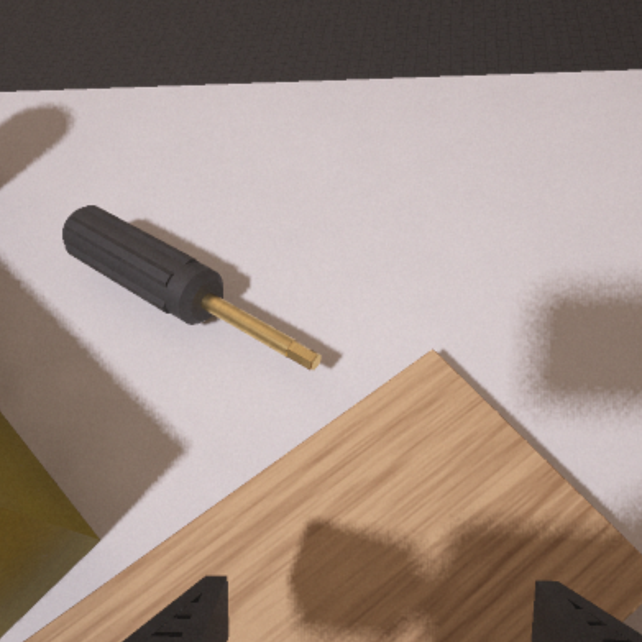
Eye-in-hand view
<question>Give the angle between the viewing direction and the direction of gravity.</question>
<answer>35°.</answer>
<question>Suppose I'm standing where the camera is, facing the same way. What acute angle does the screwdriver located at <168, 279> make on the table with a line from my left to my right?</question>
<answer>36°.</answer>
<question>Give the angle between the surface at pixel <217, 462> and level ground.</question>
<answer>0°.</answer>
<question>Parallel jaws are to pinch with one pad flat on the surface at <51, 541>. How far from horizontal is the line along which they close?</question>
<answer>0°.</answer>
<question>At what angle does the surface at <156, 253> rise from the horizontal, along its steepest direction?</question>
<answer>8°.</answer>
